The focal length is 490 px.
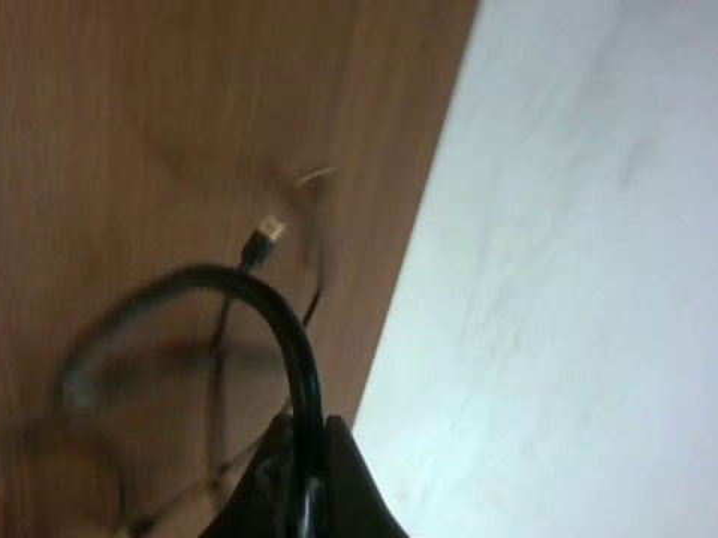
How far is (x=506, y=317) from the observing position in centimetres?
47.4

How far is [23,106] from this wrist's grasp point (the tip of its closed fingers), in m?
0.238

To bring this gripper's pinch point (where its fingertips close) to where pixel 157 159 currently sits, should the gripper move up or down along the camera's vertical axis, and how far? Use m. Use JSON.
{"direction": "up", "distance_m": 0.102}

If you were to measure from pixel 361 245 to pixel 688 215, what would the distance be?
0.852 feet

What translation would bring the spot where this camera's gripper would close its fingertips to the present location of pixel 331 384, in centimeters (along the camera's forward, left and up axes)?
(46.8, 2.4, -10.1)

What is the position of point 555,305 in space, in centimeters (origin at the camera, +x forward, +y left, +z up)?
(43.9, -17.1, -3.2)

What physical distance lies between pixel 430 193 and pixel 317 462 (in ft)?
1.498

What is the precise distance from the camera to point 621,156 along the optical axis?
0.386 m

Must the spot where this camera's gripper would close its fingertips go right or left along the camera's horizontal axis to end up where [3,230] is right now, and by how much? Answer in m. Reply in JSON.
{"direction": "left", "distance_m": 0.184}

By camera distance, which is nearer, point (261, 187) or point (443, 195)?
point (261, 187)

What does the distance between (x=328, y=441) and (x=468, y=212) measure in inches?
16.86

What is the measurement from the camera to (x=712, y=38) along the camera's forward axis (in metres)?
0.340

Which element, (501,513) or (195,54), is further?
(501,513)

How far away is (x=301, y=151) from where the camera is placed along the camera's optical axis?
37.0 cm

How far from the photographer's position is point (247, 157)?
1.110 feet

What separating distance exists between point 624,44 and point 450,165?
17.0 cm

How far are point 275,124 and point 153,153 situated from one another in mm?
92

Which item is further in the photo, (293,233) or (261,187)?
(293,233)

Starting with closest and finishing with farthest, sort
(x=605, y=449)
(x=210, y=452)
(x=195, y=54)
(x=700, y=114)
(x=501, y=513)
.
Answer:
(x=195, y=54), (x=700, y=114), (x=605, y=449), (x=210, y=452), (x=501, y=513)

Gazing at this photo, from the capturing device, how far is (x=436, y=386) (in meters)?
0.546

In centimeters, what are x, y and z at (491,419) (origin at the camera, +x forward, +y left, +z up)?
(50.3, -13.3, -15.2)

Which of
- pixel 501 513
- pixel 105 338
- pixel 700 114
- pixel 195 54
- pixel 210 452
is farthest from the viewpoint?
pixel 501 513

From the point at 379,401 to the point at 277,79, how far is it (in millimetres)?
419

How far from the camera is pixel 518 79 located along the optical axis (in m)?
0.431

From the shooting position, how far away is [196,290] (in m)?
0.359

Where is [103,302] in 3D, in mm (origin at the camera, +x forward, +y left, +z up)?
(310, 170, -22)

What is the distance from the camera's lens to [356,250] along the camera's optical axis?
475 millimetres
